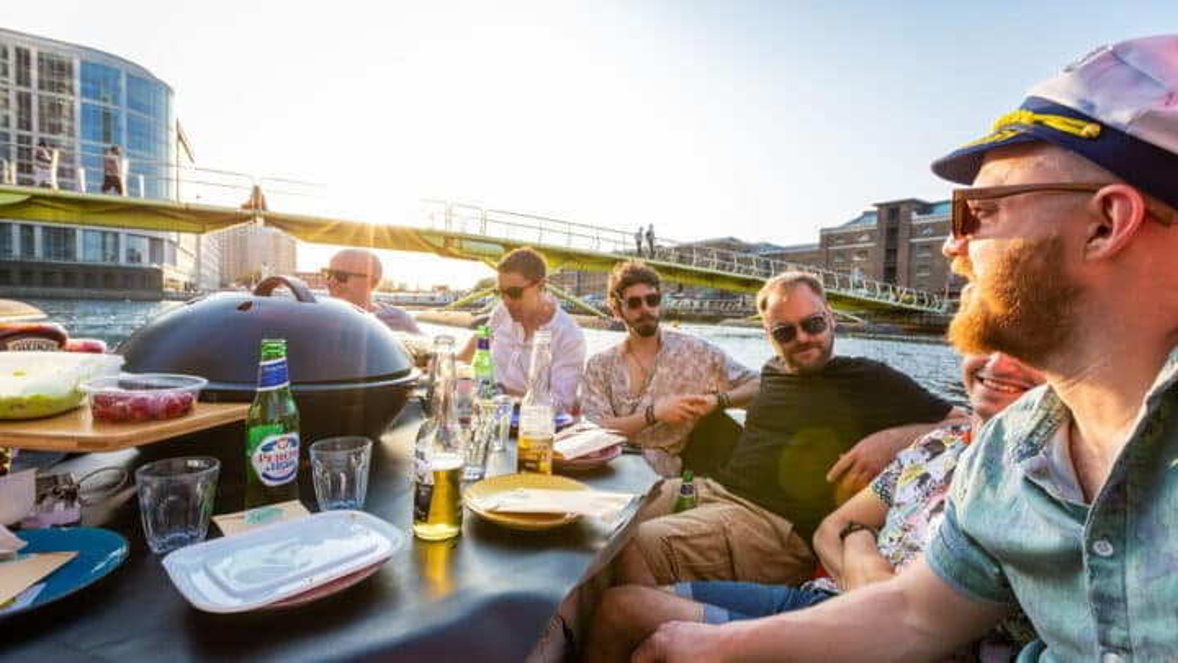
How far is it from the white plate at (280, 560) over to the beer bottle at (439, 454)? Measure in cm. 21.5 cm
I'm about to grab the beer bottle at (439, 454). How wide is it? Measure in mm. 56 mm
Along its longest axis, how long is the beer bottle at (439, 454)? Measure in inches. 9.5 in
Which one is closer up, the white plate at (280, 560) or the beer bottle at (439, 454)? the white plate
